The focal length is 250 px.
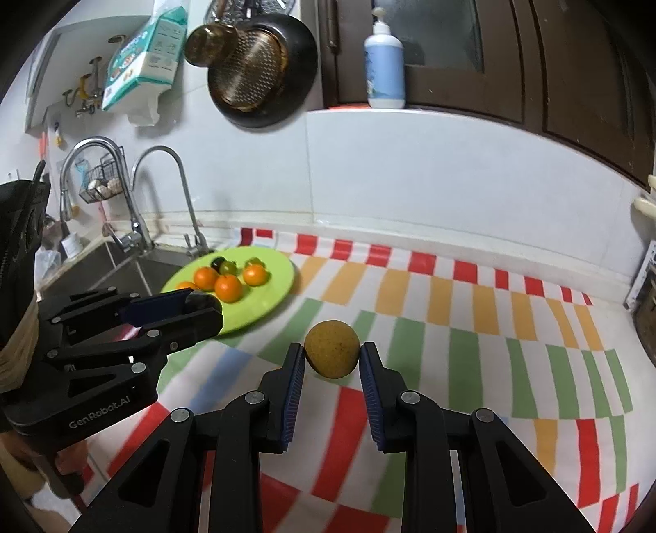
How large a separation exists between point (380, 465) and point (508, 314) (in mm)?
266

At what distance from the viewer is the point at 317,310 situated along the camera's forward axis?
12.81 inches

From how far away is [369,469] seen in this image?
0.529 ft

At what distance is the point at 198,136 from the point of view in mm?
426

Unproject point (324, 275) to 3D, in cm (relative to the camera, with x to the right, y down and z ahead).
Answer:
(-1.2, -1.0, 39.2)

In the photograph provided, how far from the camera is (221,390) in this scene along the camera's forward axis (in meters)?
0.226

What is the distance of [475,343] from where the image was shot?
0.851 ft

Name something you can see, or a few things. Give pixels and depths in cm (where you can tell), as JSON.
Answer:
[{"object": "yellow-brown round fruit", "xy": [332, 349], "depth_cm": 11.1}, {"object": "plate", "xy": [279, 283], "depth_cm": 35.2}, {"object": "sink", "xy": [107, 267]}]

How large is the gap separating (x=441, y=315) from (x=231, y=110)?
1.535 ft

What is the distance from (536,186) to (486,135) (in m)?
0.115

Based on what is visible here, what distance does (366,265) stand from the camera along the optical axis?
41.1 cm

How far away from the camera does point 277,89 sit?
0.972 ft

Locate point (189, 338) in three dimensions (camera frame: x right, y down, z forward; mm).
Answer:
(-82, 32, 126)

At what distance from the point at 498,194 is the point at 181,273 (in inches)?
21.22

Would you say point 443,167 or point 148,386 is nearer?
point 148,386

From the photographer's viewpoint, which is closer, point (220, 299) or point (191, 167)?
point (220, 299)

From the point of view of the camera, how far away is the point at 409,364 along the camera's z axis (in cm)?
24.8
